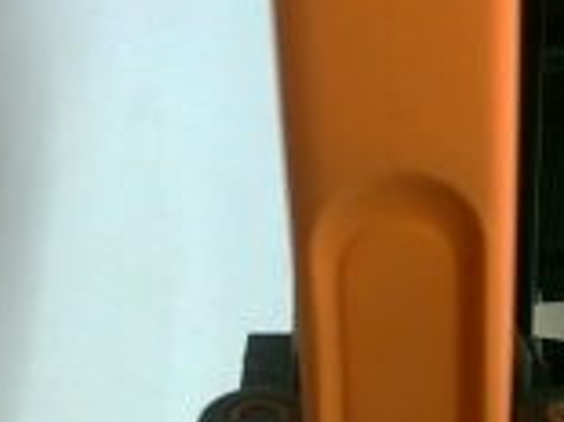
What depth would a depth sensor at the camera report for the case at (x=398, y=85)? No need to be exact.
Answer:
approx. 43 mm
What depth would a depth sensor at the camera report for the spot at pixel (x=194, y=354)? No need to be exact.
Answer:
approx. 264 mm
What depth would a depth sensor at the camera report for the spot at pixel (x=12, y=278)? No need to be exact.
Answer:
approx. 175 mm
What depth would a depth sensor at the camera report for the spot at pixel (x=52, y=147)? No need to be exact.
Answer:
approx. 189 mm
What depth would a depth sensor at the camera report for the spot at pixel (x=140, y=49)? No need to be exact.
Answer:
approx. 230 mm
